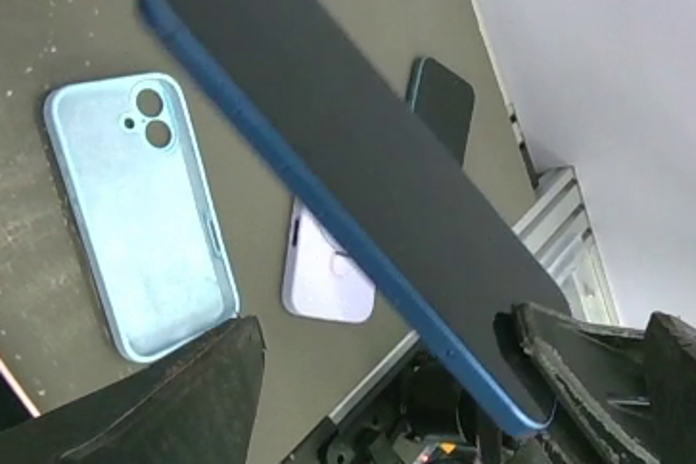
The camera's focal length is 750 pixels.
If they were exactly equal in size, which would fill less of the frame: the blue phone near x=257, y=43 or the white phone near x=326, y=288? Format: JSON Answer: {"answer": "the white phone"}
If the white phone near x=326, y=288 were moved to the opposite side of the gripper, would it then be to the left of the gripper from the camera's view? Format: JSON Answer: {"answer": "no"}
